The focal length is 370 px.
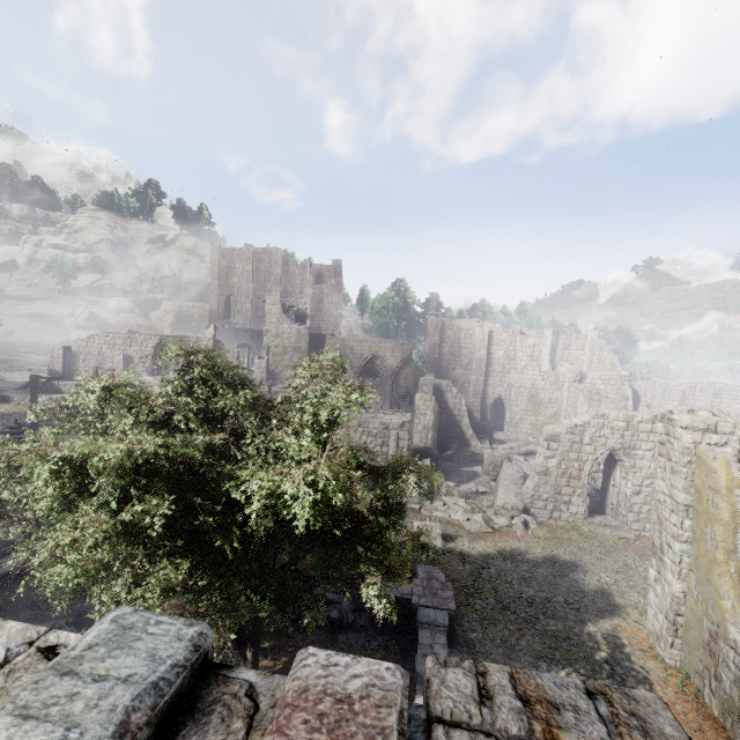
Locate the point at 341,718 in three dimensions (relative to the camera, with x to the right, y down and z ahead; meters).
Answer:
(-0.13, 1.56, 1.66)

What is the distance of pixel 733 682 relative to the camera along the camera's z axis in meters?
8.75

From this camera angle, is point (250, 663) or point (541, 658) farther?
point (541, 658)

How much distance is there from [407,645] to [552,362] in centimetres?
4303

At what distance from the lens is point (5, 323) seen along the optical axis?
5981 cm

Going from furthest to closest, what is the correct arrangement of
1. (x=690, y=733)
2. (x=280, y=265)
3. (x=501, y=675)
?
(x=280, y=265)
(x=690, y=733)
(x=501, y=675)

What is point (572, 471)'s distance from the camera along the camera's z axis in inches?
780

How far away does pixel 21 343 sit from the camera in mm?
55750

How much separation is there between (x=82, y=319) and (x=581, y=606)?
3241 inches

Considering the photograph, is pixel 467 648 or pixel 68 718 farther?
pixel 467 648

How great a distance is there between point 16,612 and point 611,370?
46631 mm

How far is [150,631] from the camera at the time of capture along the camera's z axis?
2037 millimetres

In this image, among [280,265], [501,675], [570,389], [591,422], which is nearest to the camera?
[501,675]

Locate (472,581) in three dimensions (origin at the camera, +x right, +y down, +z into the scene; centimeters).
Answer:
(398, 820, 1438)

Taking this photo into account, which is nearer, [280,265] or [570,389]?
[570,389]

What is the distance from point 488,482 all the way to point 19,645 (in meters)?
25.3

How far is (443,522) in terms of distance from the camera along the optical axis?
64.3ft

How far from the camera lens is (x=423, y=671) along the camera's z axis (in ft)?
29.1

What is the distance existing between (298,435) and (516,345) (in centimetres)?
3577

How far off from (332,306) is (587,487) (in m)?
47.6

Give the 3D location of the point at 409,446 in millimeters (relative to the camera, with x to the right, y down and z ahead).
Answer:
(3716, 7163, 34469)

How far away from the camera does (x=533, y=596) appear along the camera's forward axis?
44.8 feet

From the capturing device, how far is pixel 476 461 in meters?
28.8
